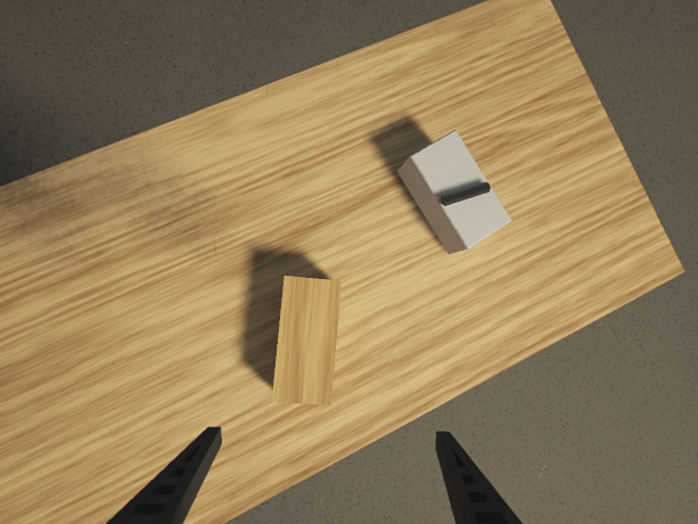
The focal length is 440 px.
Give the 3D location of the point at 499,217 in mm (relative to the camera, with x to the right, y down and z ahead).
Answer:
(97, -29, 283)

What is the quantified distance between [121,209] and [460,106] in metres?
0.248

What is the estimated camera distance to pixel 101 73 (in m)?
0.289

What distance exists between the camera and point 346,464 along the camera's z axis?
11.37 inches

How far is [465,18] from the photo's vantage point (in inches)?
13.01

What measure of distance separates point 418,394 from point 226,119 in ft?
0.756

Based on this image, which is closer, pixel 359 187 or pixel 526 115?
pixel 359 187

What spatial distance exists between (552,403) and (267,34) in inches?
13.06

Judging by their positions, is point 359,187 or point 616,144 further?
point 616,144

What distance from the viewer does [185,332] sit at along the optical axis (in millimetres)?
282

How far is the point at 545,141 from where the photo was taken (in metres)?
0.331

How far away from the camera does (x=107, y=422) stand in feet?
0.887

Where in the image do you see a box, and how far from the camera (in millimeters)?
(445, 178), 280 millimeters

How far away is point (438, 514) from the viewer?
29.4 cm

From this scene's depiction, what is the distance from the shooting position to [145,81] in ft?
0.961

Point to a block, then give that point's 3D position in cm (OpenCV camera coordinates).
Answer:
(306, 341), at (-2.5, 4.7, 26.0)

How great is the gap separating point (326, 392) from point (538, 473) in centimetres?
16.9

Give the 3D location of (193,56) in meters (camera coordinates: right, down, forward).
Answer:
(-0.107, -0.141, 0.299)
